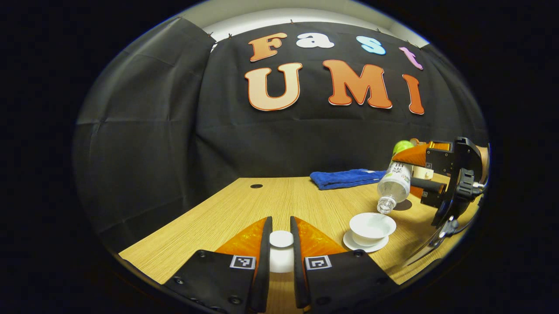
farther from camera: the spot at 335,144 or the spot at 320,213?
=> the spot at 335,144
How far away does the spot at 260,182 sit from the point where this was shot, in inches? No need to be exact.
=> 28 inches
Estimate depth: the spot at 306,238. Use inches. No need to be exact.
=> 4 inches
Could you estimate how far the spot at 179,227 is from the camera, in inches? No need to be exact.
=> 10 inches
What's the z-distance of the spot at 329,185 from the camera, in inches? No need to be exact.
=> 22 inches
